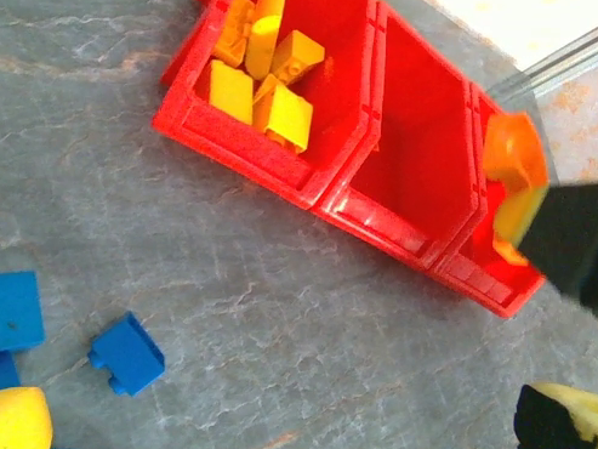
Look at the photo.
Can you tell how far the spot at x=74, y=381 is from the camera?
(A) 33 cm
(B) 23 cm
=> (B) 23 cm
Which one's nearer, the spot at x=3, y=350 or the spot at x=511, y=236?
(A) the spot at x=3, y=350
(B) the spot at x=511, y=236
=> (A) the spot at x=3, y=350
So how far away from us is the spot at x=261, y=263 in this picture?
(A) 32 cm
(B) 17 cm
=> (A) 32 cm
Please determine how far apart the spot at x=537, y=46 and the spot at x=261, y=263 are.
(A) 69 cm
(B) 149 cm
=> (A) 69 cm
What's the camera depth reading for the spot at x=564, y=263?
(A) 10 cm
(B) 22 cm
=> (B) 22 cm
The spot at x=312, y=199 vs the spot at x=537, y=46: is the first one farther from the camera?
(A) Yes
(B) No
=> (B) No
